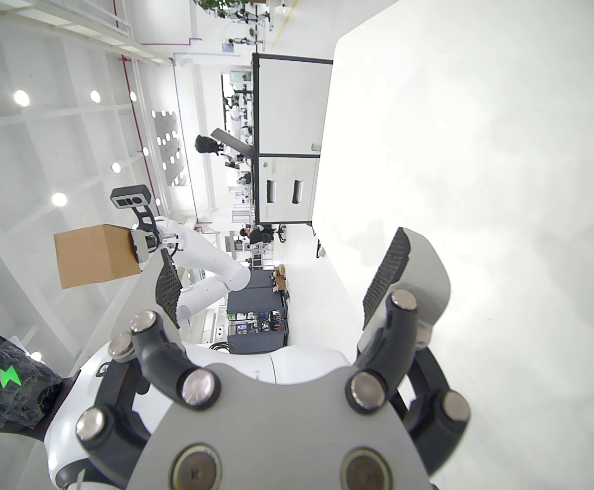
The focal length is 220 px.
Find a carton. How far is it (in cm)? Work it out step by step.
Position in the image: (91, 255)
Edge pixels: (89, 226), (101, 282)
Apparent span = √((101 − 89)² + (282 − 226)²) = 57 px
Real span ≈ 8.3 cm
Depth = focal length × real span / apparent span = 220 × 8.3 / 57 = 32.0 cm
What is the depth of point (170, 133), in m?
7.234
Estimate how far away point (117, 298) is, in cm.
591.7
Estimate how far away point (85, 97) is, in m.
4.912
